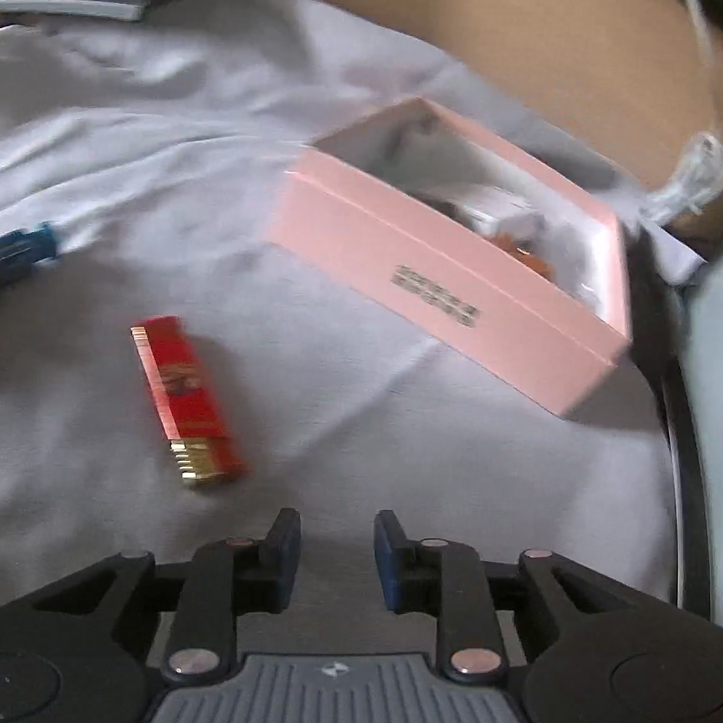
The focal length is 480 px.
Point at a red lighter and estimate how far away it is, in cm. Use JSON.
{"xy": [195, 428], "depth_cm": 17.1}
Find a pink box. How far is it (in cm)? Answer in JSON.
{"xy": [394, 249], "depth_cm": 23.8}
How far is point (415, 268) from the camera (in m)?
0.241
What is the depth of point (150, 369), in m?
0.181
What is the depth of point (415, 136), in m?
0.354
